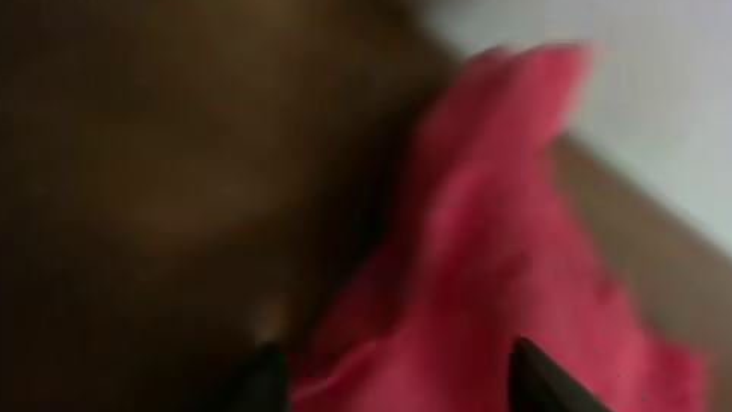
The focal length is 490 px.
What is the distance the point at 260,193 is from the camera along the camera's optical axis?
10.6 cm

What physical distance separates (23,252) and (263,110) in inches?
2.01

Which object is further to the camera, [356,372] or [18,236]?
[356,372]

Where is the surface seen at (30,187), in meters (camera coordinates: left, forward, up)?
(0.055, 0.084, 0.003)

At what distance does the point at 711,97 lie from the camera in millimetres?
155

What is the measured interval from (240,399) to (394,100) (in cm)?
8.6

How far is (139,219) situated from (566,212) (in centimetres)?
13.2

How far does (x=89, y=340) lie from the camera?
85mm

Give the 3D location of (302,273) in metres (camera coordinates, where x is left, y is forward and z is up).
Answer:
(0.013, 0.108, -0.015)

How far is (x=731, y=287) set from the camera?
0.829ft

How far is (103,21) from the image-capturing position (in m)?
0.094

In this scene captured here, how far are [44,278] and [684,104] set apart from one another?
0.616 feet

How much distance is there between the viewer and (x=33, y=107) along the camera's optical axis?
8.6cm

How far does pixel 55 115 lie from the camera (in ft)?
0.286

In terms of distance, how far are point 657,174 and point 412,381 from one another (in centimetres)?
16.3

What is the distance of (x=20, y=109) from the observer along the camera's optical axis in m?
0.085

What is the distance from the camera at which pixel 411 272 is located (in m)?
0.115

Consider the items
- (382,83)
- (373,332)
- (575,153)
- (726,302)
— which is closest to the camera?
(373,332)

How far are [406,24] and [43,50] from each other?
8.9 centimetres

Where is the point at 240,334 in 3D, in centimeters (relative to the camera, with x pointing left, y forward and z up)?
(2.5, 10.0, -2.5)

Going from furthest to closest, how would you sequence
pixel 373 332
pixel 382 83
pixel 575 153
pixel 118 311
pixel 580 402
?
pixel 575 153 → pixel 382 83 → pixel 373 332 → pixel 118 311 → pixel 580 402

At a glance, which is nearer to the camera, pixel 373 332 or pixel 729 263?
pixel 373 332

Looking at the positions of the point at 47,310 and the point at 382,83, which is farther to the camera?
the point at 382,83
